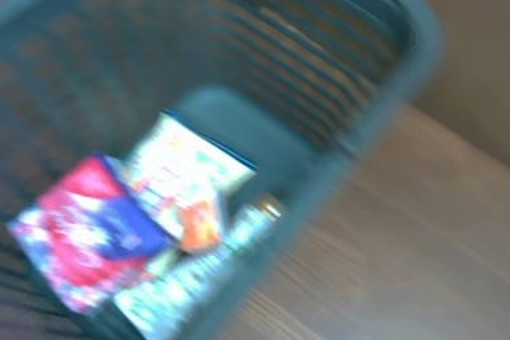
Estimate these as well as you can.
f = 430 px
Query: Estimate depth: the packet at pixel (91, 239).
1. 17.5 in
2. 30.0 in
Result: 1. 17.5 in
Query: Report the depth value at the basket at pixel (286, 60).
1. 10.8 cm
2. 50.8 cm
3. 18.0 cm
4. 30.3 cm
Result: 2. 50.8 cm
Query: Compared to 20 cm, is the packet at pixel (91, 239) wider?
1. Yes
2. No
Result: 2. No
